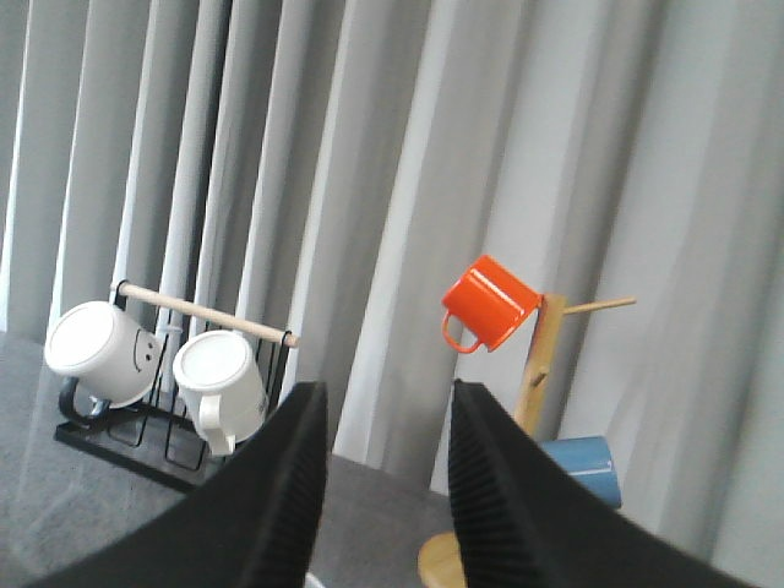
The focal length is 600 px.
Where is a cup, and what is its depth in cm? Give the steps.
Location: (216, 373)
Endpoints: (203, 334), (238, 441)
Size in pixels = sqrt((238 - 203)^2 + (441 - 334)^2) = 113 px
True size ≈ 11.4 cm
Distance = focal length * true size / size in pixels = 600 * 11.4 / 113 = 60.5 cm
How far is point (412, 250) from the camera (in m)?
0.726
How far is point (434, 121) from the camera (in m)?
0.695
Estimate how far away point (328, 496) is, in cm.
68.2
